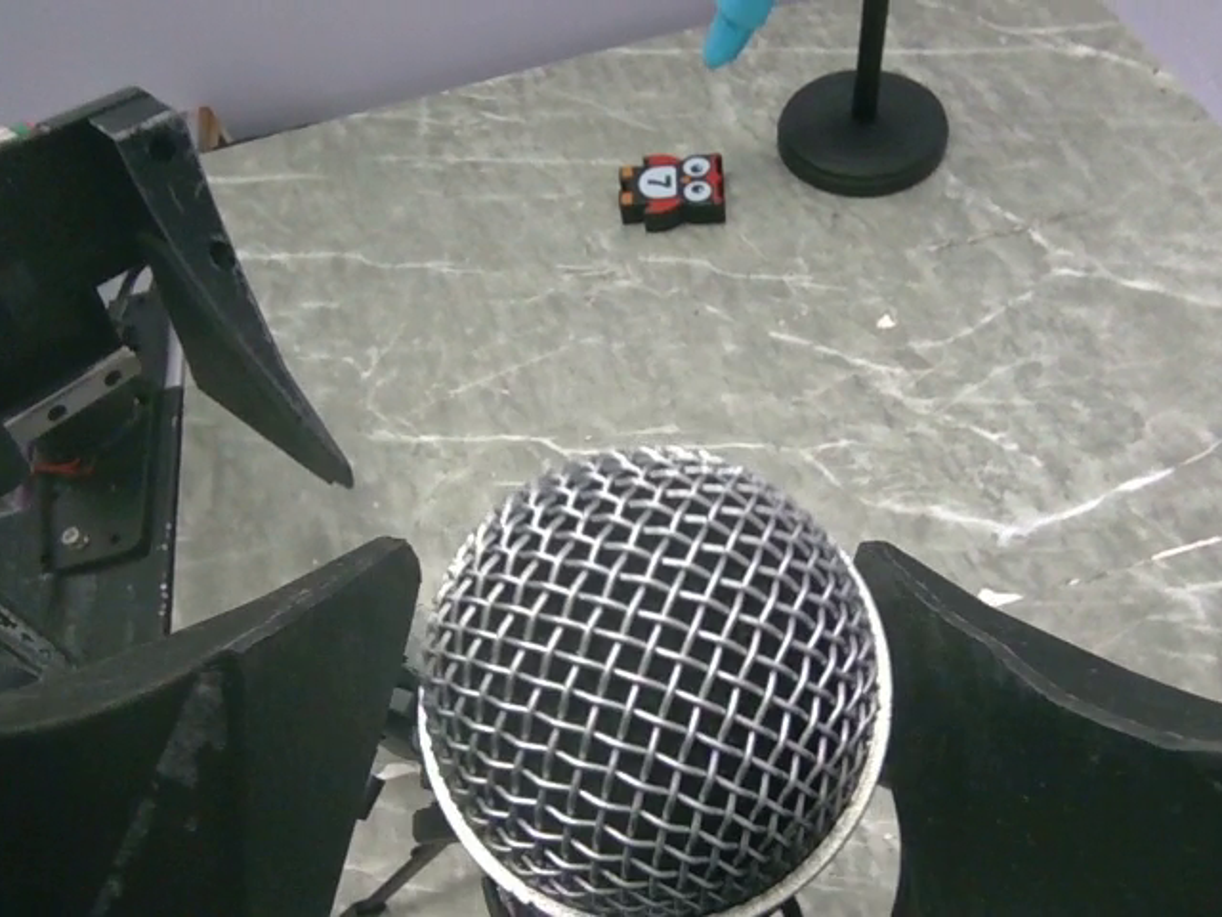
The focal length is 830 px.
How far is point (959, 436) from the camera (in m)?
0.455
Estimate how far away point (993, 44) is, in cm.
61.3
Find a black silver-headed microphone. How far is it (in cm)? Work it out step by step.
Pixel: (659, 677)
Opposite edges: (422, 682), (888, 682)
Size in the image = 888 - 422 = 466 px
Actual size ≈ 6.1 cm
Distance from the camera = focal length × actual size / size in the image = 830 × 6.1 / 466 = 10.9 cm
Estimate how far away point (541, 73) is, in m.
0.652
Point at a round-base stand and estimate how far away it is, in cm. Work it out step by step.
Pixel: (856, 157)
Opposite edges: (778, 133), (948, 133)
Size in the image = 948 - 778 = 170 px
Actual size ≈ 11.3 cm
Distance from the camera = focal length × actual size / size in the image = 830 × 11.3 / 170 = 55.2 cm
